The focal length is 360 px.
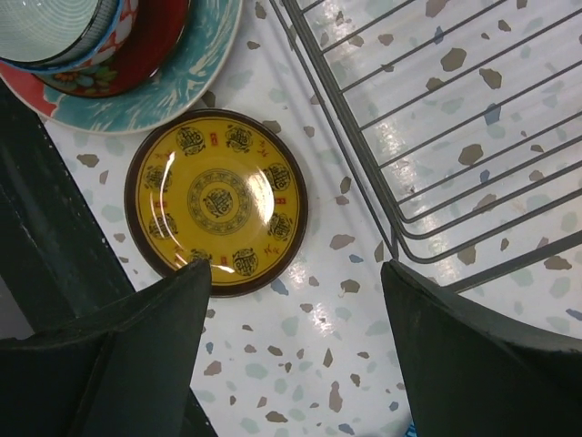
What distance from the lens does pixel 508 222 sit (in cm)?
27.8

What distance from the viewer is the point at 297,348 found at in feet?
1.04

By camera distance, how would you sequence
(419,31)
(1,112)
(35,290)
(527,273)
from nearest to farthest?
(419,31) → (527,273) → (1,112) → (35,290)

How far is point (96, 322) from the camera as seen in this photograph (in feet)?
0.27

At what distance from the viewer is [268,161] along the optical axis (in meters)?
0.28

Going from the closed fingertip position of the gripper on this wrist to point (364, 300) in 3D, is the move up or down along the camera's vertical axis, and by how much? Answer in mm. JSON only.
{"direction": "down", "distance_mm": 47}

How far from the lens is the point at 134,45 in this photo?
261mm

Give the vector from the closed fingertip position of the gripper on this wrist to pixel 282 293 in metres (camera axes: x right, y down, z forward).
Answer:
(-0.012, 0.042, 0.161)

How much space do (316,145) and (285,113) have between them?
3.6cm

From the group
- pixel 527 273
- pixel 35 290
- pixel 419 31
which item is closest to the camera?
pixel 419 31

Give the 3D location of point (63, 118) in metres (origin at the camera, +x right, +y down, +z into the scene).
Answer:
(-0.184, -0.082, 0.276)

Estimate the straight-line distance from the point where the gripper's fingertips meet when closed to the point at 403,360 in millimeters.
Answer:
55

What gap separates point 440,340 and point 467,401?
0.055ft

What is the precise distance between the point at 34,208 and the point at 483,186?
384 millimetres

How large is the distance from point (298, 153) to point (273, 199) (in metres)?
0.04

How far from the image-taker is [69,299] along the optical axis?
1.081 ft

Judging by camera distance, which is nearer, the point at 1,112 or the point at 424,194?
the point at 424,194

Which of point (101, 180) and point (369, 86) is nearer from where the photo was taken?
point (369, 86)

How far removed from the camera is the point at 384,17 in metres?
0.26

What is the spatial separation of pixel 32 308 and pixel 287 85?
12.30 inches

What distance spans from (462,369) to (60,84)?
320 millimetres

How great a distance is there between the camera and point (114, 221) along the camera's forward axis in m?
0.32

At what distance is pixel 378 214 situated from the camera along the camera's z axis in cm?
28.8

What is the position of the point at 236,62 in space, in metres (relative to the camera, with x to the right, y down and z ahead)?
(-0.048, -0.127, 0.280)

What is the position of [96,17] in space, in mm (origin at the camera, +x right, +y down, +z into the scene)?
(-113, -116, 199)

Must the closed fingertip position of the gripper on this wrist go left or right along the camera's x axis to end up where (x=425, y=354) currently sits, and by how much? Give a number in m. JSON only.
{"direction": "right", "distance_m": 0.037}
